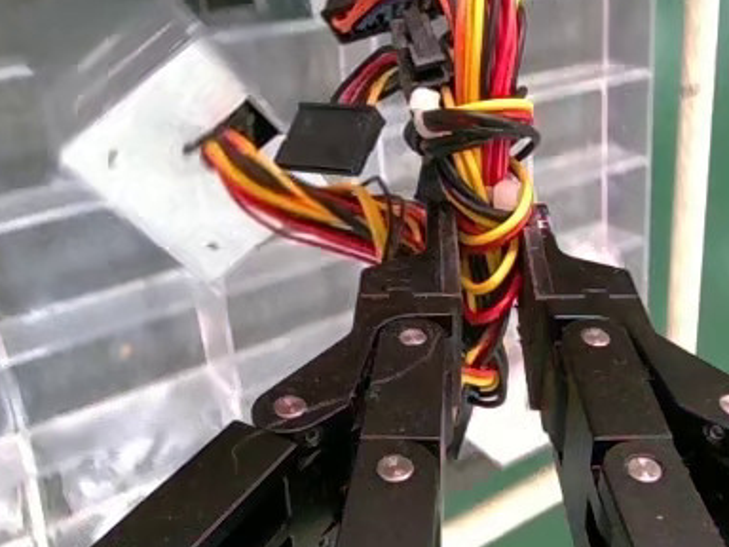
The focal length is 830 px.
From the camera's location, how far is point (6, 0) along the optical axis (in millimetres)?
438

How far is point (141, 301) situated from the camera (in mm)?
532

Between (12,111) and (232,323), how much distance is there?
194 millimetres

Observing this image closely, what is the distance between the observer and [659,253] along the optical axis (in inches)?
31.04

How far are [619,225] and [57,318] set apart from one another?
46.6cm

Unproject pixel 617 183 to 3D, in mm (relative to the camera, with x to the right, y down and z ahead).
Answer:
(221, -78, 702)

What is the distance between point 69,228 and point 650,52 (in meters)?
0.465

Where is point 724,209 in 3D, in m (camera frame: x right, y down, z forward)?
(0.379, -0.067, 0.841)

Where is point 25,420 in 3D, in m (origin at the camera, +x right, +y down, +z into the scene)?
(-0.203, 0.088, 0.521)

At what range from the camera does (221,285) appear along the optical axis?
1.813 ft

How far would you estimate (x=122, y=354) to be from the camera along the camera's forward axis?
539 mm

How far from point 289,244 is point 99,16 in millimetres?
191

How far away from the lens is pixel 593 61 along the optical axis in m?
0.658

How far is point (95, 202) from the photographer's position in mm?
489

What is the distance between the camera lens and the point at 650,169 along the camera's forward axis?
2.301 ft

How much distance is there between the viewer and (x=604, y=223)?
719mm

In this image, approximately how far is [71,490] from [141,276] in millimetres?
147

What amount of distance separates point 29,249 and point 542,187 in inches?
15.26
